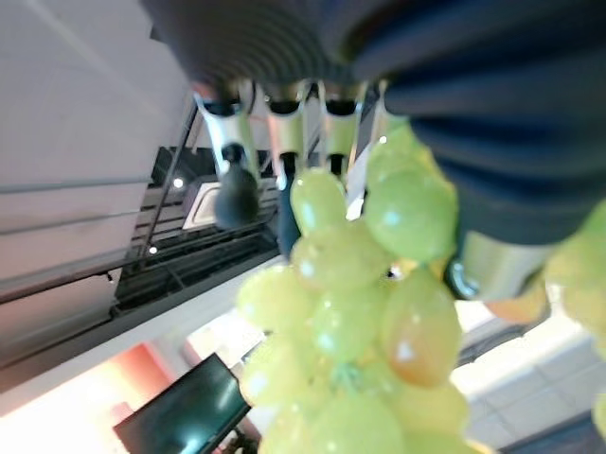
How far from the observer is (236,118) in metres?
0.108

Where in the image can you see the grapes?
(360, 321)

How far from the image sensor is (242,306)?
0.110 m

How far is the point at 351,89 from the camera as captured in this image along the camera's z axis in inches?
4.11

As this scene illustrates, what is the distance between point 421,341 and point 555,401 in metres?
1.452

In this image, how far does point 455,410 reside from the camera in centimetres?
9.3

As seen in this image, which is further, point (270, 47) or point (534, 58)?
point (270, 47)

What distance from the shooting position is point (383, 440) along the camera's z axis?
3.17 inches

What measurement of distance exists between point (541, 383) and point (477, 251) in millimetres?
1425

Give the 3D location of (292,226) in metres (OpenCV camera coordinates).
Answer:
(-0.008, -0.008, 0.139)

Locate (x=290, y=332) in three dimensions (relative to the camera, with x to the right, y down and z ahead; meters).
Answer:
(-0.007, 0.032, 0.103)

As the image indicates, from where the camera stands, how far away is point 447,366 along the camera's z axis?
8.6cm

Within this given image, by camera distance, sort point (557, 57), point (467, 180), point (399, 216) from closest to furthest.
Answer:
point (557, 57) < point (467, 180) < point (399, 216)

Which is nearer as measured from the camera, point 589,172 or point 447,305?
point 589,172

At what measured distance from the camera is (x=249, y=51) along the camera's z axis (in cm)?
7.1

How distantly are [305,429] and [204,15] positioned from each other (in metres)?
0.107

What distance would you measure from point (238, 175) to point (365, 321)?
7.4cm

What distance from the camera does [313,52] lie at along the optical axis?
0.068 metres
